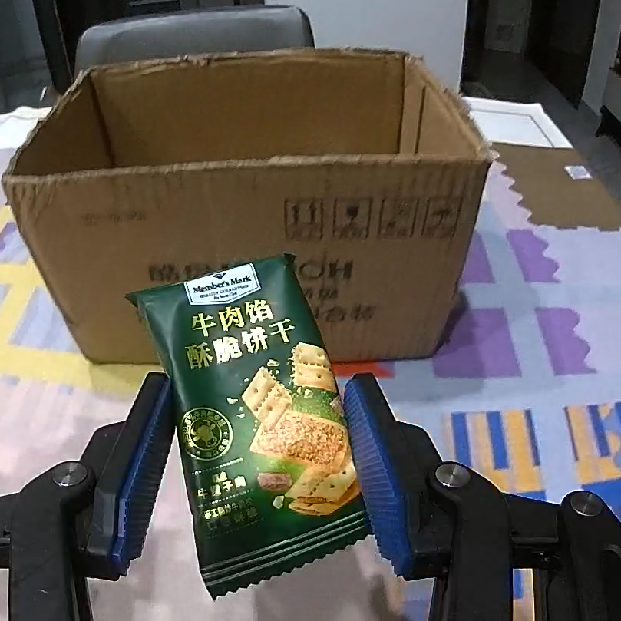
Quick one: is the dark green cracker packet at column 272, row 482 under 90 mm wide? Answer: Yes
